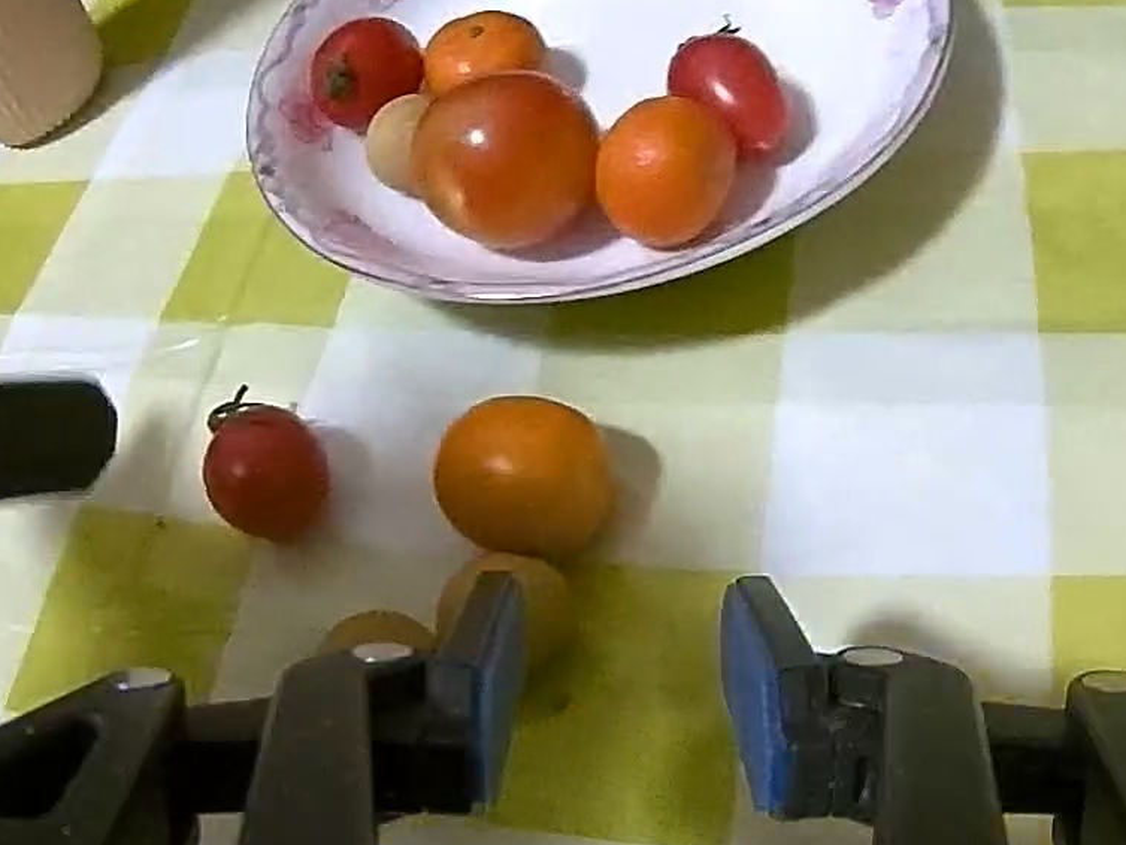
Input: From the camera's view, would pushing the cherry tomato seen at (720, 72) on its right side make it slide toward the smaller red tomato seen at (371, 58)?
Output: Yes
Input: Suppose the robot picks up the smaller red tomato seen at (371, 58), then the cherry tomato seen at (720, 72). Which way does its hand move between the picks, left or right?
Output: Right
